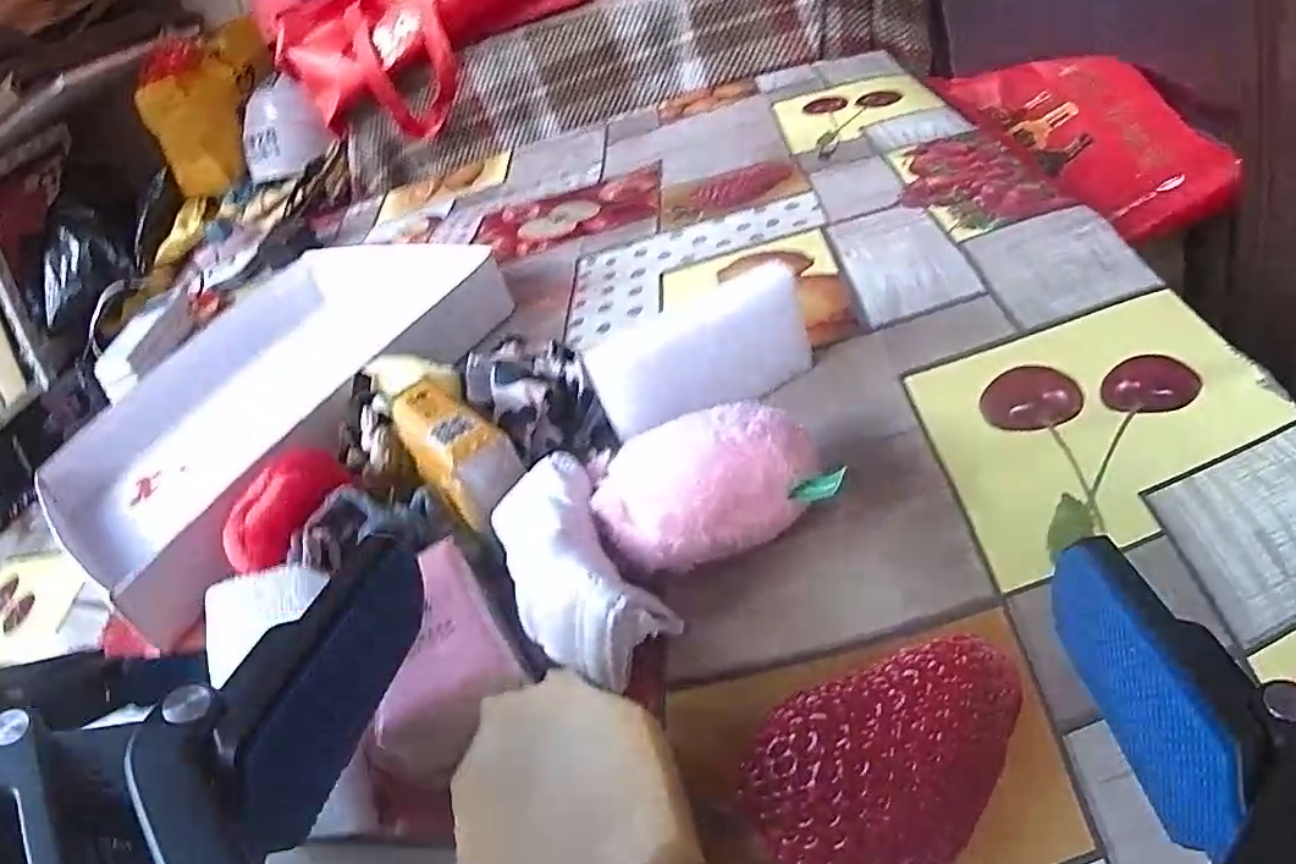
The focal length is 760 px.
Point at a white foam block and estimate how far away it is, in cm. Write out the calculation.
Position in the image: (729, 346)
Edges: (603, 404), (802, 313)
Apparent size = √((802 − 603)² + (404 − 313)²) = 219 px
Actual size ≈ 8.9 cm
Depth = focal length × actual size / apparent size = 760 × 8.9 / 219 = 30.9 cm
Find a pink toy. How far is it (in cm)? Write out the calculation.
Position in the image: (695, 489)
Edges: (599, 521), (815, 450)
Apparent size = √((815 − 599)² + (521 − 450)²) = 227 px
Actual size ≈ 7.2 cm
Depth = focal length × actual size / apparent size = 760 × 7.2 / 227 = 24.1 cm
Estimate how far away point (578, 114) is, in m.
0.876
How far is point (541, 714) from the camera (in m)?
0.177
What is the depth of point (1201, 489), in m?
0.203
